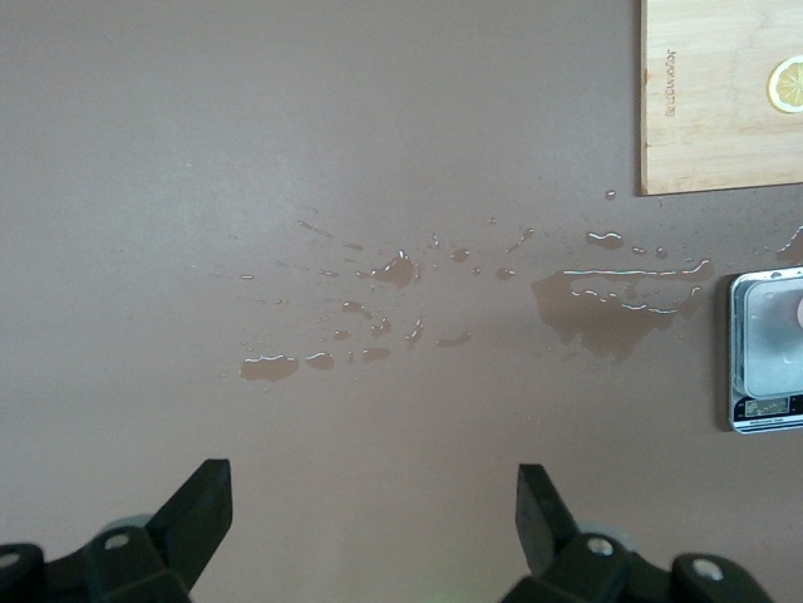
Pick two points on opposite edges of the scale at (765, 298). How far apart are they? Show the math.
Physical size ≈ 20.1 cm
Edge pixels: (765, 271), (765, 430)
Apparent size = 430 − 271 = 159 px
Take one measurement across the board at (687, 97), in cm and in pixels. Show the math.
Physical size ≈ 14.2 cm
Edge pixels: (641, 97), (769, 97)
Apparent size = 769 − 641 = 128 px
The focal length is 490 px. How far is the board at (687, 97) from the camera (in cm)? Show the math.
Depth = focal length × physical size ÷ apparent size = 490 × 14.2 ÷ 128 = 54.4 cm
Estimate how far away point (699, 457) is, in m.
0.634
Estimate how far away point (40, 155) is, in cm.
55.6
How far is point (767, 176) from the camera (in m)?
0.559
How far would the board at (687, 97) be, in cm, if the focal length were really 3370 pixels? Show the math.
Depth = focal length × physical size ÷ apparent size = 3370 × 14.2 ÷ 128 = 373.9 cm
